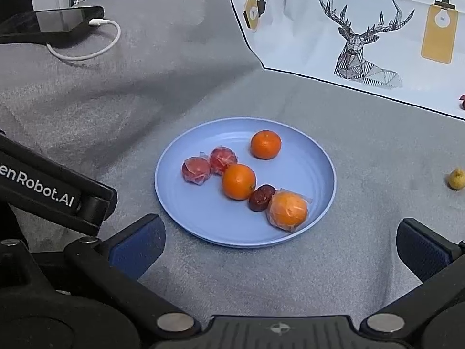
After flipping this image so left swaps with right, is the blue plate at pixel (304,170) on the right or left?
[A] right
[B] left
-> B
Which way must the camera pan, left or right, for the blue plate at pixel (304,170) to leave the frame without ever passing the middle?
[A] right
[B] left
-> B
